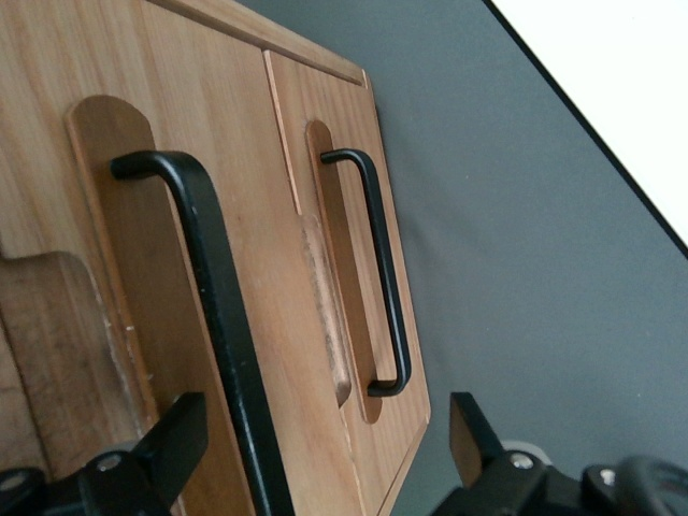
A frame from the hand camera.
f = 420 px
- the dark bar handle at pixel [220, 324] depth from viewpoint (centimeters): 13.1
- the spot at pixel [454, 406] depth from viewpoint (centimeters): 12.8
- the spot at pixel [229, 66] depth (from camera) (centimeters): 21.3
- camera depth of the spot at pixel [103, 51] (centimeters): 14.8
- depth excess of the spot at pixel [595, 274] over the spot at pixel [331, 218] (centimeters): 5.6
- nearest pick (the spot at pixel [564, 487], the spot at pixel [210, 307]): spot at pixel [564, 487]
